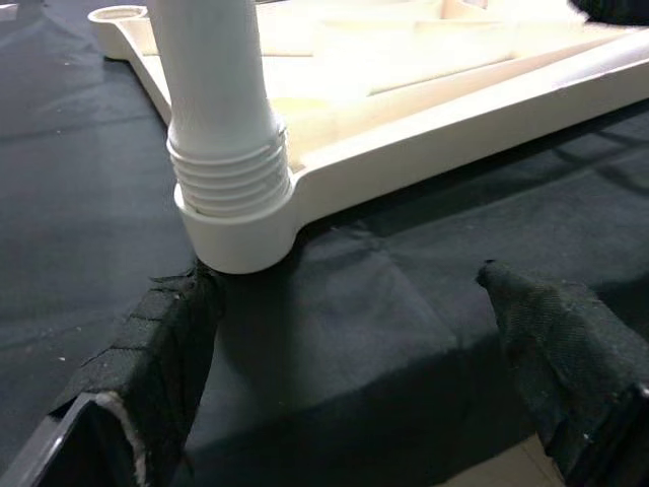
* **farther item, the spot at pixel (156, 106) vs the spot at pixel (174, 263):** the spot at pixel (156, 106)
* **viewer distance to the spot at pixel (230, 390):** 15.8 cm
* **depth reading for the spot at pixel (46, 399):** 15.5 cm
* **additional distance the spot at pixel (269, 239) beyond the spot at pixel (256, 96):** 3.0 cm
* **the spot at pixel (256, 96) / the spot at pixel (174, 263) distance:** 10.0 cm
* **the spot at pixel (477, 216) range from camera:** 22.7 cm
